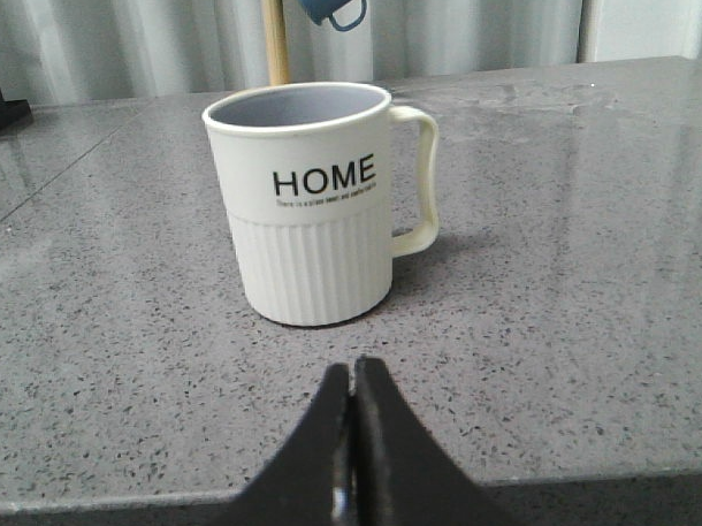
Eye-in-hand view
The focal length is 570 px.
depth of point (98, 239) 36.8 centimetres.
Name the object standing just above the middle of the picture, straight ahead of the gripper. It is a white mug with a handle.
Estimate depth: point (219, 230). 36.8 centimetres.
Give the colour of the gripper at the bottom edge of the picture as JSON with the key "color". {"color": "black"}
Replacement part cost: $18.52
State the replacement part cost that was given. $18.52
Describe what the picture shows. A white mug with the word HOME on it stands on a speckled grey surface, with a dark gripper in the foreground and part of a blue mug on a wooden stand behind it.
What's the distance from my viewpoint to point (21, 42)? 72.3 centimetres.
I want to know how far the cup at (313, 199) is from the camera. 23.4 centimetres.
